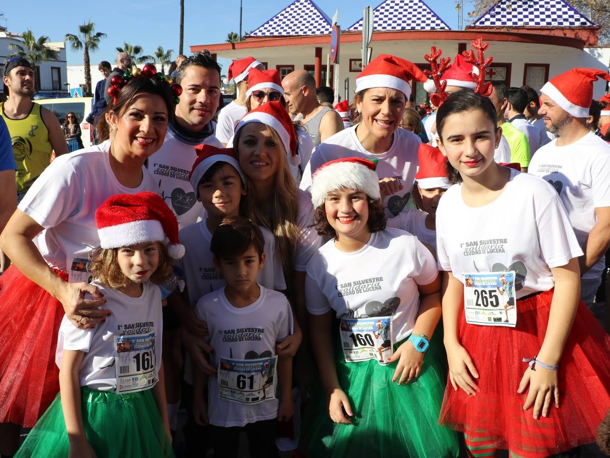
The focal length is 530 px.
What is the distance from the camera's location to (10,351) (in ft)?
8.50

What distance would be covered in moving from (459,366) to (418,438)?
428 millimetres

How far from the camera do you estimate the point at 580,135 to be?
3716 millimetres

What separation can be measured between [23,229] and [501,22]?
20.3 metres

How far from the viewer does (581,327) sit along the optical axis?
8.41 feet

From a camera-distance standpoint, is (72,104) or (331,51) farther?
(72,104)

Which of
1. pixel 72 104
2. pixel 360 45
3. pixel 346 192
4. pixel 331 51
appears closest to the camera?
pixel 346 192

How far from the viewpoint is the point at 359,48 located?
19.9 metres

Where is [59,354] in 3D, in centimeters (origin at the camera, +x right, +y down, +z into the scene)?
(-114, 58, 245)

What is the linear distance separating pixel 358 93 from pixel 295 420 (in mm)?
2462

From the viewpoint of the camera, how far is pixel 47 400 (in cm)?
257

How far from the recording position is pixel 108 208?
2.42 m

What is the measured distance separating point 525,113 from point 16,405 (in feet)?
27.0

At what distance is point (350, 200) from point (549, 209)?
1.00 meters

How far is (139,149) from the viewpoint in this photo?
2.69m

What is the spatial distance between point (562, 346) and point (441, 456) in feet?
2.68

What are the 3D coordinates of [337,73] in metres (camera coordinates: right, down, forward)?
(0.59, -2.86, 9.76)

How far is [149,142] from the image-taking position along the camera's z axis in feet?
8.85

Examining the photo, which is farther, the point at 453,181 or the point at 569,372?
the point at 453,181

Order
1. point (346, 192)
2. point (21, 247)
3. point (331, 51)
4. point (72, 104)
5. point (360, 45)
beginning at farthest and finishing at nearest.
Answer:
point (360, 45)
point (72, 104)
point (331, 51)
point (346, 192)
point (21, 247)

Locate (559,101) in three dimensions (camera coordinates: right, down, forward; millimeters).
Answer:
(1820, -911, 3805)

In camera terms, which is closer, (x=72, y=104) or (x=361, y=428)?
(x=361, y=428)

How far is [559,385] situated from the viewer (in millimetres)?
2458
